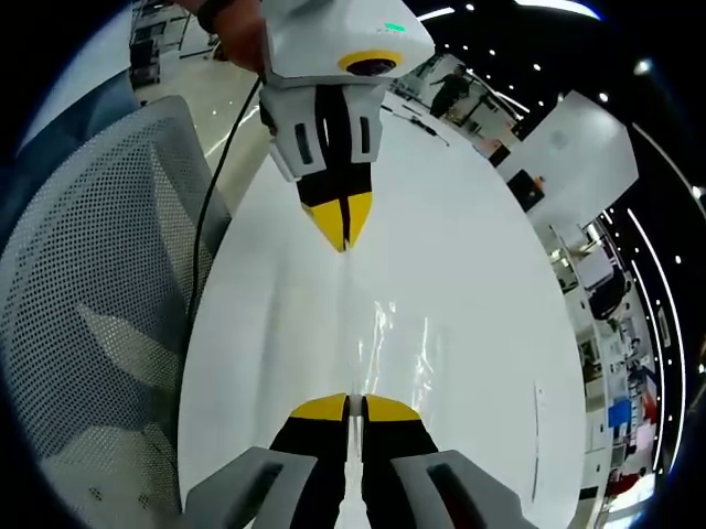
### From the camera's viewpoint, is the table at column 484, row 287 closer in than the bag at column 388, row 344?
no

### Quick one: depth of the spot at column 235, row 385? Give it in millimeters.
Maybe 170 millimeters.

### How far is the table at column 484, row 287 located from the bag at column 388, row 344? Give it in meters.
Somewhere around 0.273 meters.

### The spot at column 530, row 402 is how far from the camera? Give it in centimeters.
Around 32.4 centimeters.

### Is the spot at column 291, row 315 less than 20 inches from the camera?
yes

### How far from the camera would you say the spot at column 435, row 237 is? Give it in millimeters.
It's roughly 407 millimeters from the lens.

